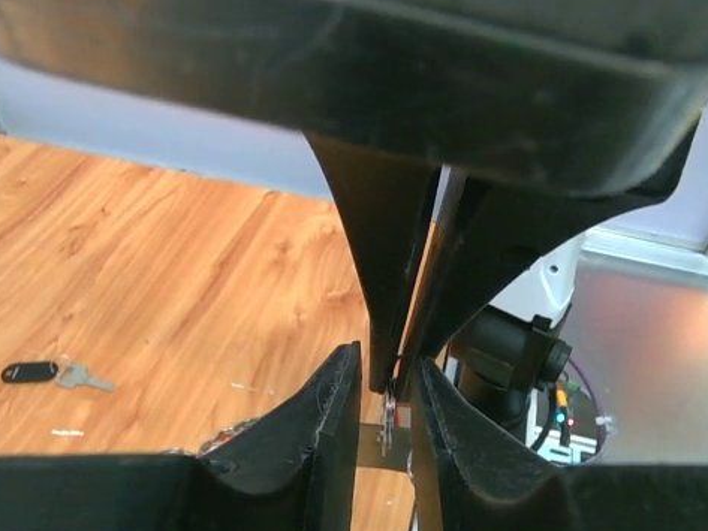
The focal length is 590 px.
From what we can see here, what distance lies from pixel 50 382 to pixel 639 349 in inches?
22.42

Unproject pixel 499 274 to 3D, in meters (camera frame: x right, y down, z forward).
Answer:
(0.029, 0.002, 0.116)

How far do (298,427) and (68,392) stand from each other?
19.74 inches

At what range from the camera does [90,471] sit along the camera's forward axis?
0.114 ft

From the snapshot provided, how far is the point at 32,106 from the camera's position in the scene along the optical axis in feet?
2.79

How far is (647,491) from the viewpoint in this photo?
1.27 inches

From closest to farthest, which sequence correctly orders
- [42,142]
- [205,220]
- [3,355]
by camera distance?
[3,355]
[205,220]
[42,142]

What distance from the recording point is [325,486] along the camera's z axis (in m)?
0.09

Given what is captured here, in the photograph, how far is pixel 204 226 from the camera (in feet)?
2.29

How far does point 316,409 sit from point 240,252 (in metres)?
0.58

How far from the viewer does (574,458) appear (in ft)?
1.60

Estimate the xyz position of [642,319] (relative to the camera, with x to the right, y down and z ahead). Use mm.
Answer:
(314, 58, 615)

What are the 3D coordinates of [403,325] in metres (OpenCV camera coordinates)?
(0.012, 0.015, 0.142)

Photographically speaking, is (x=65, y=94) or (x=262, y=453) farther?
(x=65, y=94)

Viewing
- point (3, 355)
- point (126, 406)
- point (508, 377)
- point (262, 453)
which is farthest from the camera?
point (3, 355)

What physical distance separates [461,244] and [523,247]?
1.1 centimetres

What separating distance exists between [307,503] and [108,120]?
0.86m

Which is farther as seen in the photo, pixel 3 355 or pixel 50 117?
pixel 50 117

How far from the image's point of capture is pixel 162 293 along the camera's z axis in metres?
0.61

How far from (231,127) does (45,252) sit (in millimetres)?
276

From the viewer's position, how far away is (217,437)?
49.3cm

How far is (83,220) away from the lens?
0.70 meters

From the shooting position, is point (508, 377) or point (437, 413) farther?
point (508, 377)
